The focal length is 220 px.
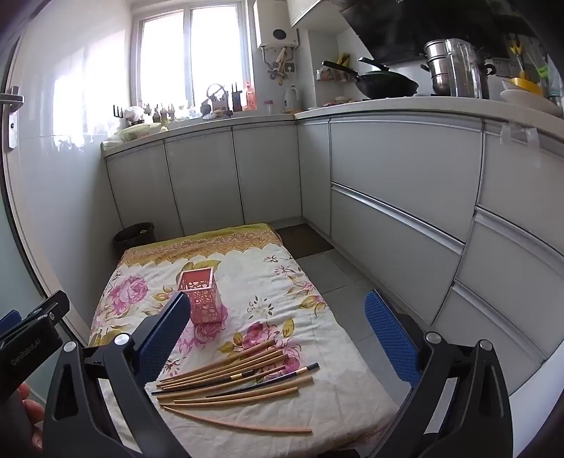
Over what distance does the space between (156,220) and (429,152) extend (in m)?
1.38

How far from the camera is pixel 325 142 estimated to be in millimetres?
995

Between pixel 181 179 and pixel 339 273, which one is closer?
pixel 339 273

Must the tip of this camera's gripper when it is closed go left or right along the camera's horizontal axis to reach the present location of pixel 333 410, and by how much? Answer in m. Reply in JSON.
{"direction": "right", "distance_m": 0.081}

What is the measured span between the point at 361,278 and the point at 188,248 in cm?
78.2

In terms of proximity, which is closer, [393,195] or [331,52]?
[393,195]

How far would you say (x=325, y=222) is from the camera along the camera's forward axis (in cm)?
120.9

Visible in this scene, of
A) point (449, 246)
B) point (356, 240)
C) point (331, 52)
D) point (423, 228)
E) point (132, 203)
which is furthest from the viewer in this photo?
point (331, 52)

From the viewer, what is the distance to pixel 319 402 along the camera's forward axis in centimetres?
25.4

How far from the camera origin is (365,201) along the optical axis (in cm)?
82.3

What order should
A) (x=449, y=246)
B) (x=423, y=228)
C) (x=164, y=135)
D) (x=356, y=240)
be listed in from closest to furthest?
(x=449, y=246) < (x=423, y=228) < (x=356, y=240) < (x=164, y=135)

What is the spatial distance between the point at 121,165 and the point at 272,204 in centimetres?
100.3

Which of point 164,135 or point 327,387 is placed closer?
point 327,387

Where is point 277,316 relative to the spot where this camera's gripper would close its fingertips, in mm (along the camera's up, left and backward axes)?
(-138, 2, -306)

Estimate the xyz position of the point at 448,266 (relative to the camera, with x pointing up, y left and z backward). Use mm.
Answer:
(-94, -489, -478)

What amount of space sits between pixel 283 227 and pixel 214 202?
513mm

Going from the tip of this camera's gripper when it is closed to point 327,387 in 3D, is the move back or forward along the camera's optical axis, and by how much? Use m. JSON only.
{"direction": "forward", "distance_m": 0.148}

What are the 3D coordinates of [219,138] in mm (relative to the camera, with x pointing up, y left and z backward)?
(544, 336, -1130)

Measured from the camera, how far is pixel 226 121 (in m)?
1.10

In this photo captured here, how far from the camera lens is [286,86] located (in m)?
1.55

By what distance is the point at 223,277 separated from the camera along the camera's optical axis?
58.0 centimetres

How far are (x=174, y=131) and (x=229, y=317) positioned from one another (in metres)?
1.06

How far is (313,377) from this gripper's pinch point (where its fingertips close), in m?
0.27

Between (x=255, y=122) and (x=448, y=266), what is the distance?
3.883 ft

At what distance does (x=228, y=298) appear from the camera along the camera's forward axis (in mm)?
505

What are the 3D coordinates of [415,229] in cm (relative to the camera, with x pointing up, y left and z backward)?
(1.3, -43.5, -59.0)

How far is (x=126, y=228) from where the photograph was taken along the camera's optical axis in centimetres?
106.6
